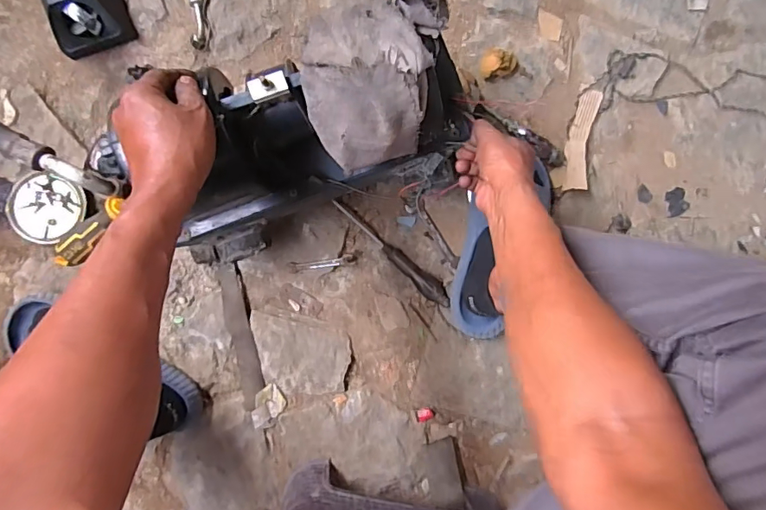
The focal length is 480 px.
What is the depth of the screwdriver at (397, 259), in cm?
74.1
